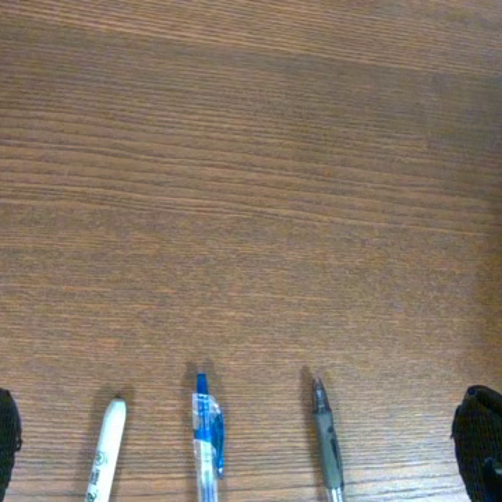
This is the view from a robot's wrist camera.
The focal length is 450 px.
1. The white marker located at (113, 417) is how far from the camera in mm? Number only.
231
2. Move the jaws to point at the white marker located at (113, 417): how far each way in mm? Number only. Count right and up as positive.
[-66, -105]
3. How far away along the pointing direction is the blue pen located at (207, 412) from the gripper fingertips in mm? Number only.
104
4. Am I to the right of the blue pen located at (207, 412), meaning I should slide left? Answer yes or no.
Yes
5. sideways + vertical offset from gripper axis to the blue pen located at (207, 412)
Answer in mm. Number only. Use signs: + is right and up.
[-19, -106]
